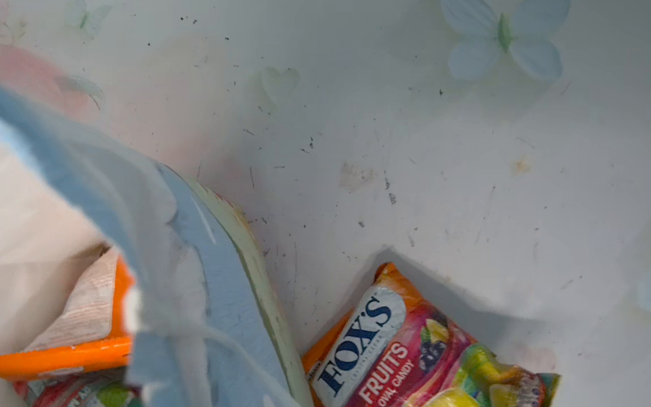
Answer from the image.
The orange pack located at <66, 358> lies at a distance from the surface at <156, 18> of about 303mm.
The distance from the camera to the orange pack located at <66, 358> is 169mm.
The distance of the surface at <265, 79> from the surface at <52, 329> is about 259mm.
